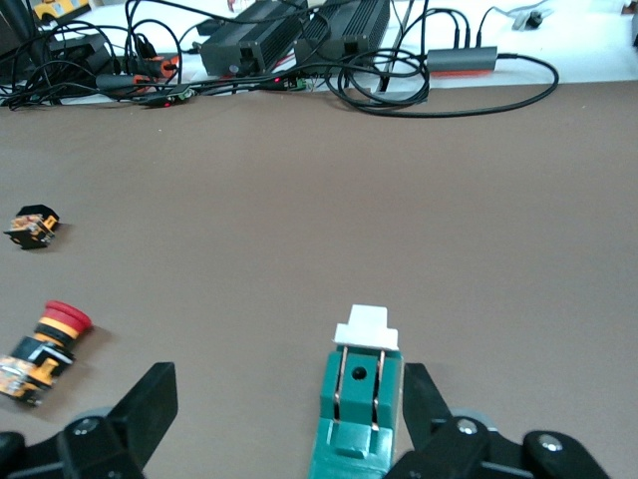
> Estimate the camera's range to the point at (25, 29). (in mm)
Somewhere near 728 mm.
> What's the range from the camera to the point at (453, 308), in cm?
The point at (453, 308) sits about 29.2 cm away.
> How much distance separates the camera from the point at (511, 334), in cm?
Looks like 26.9 cm.
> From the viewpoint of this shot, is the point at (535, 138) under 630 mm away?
yes
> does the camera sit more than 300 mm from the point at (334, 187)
yes
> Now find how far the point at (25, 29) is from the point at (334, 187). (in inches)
Around 29.1 in.
